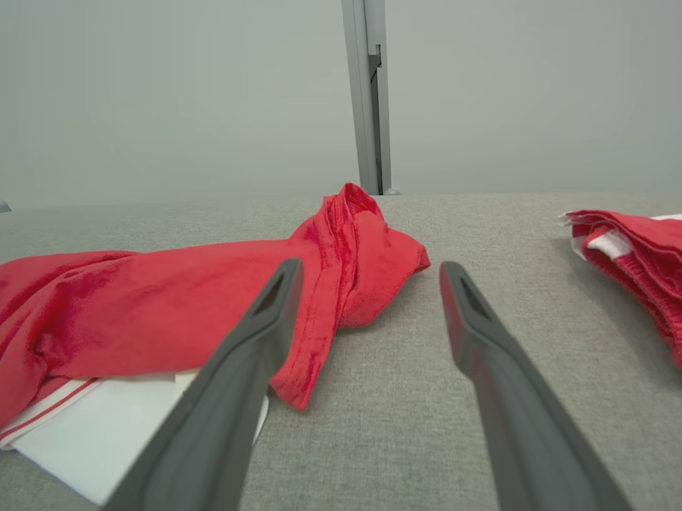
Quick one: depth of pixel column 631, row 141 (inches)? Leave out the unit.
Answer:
21.5
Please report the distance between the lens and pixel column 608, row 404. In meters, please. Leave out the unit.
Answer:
0.156
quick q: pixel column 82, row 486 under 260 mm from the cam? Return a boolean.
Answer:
true
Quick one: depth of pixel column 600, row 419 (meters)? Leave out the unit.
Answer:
0.152
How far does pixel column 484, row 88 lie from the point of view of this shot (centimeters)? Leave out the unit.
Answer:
56.1
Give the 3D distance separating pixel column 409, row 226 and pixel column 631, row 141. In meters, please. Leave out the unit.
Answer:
0.520
